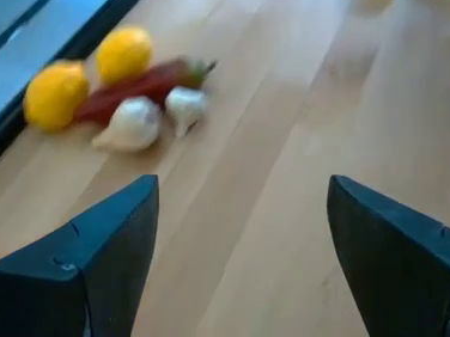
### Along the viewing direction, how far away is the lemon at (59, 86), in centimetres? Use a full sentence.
The lemon at (59, 86) lies at roughly 35.8 cm from the camera.

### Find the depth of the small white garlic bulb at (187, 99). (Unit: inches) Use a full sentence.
From the viewpoint of this photo, the small white garlic bulb at (187, 99) is 13.8 in away.

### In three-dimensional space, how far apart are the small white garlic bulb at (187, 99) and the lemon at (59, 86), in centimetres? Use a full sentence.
A straight line from the small white garlic bulb at (187, 99) to the lemon at (59, 86) would be 12.0 cm long.

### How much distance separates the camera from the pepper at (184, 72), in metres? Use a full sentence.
The camera is separated from the pepper at (184, 72) by 0.366 m.

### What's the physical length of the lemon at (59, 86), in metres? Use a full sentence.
Tip to tip, the lemon at (59, 86) measures about 0.071 m.

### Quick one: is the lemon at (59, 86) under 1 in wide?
No

